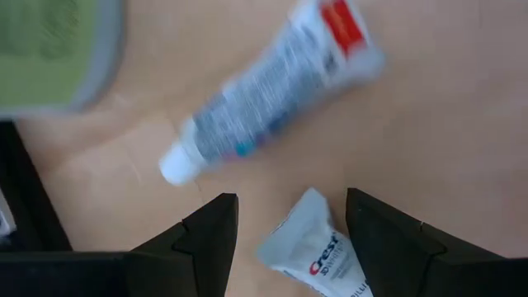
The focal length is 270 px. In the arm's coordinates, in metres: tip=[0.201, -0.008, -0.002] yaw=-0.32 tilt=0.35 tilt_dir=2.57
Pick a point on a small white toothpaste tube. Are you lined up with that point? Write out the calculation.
Small white toothpaste tube: pixel (318, 256)
Spot straight below the gripper: (298, 185)
Offset right in the picture ~ 0.014 m
Offset up in the picture ~ -0.019 m
Picture right, in the arm's axes = (cos(yaw), sin(yaw)) = (cos(-0.32), sin(-0.32)) = (0.949, -0.315)
Picture up, in the arm's axes = (-sin(yaw), cos(yaw)) = (0.315, 0.949)
Move = offset right * picture right + offset up * picture up = 0.014 * (0.949, -0.315) + (-0.019) * (0.315, 0.949) = (0.007, -0.022) m
Target = tip + move = (0.201, -0.008) + (0.007, -0.022) = (0.208, -0.030) m
Length of the move = sqrt(0.007**2 + (-0.022)**2) = 0.023 m
Lined up (within 0.02 m)? 0.023 >= 0.02, so no
